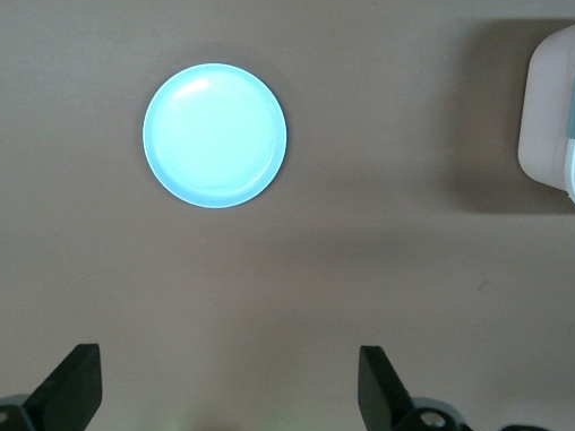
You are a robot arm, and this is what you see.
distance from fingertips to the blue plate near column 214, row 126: 449 millimeters
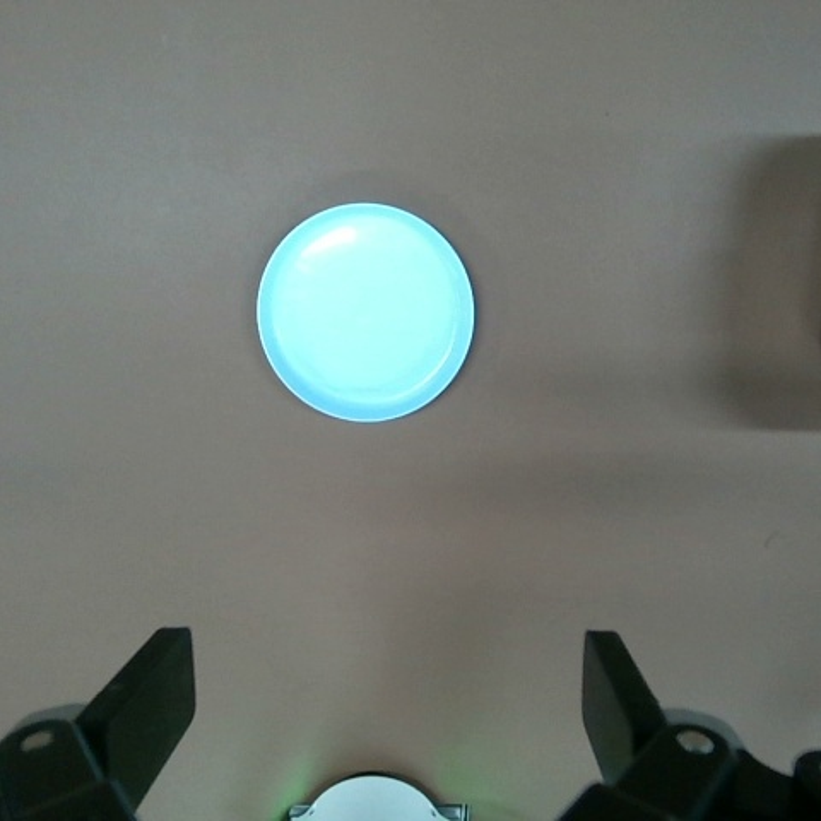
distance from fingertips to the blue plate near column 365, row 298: 449 millimeters
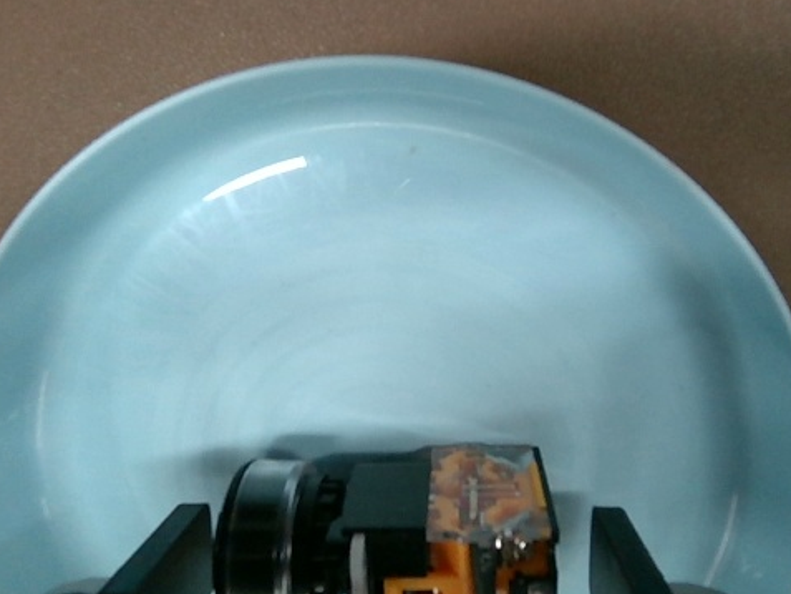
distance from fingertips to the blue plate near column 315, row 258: 78 millimeters
